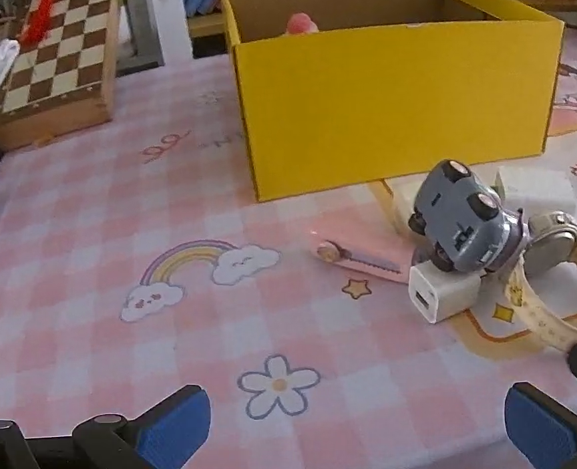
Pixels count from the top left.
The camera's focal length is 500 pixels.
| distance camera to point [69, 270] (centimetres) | 32.8 |
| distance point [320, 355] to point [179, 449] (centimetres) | 14.2 |
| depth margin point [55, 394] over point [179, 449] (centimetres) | 13.2 |
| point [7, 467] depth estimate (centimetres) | 7.8 |
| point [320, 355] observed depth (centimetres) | 24.9 |
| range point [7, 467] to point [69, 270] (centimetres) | 26.9 |
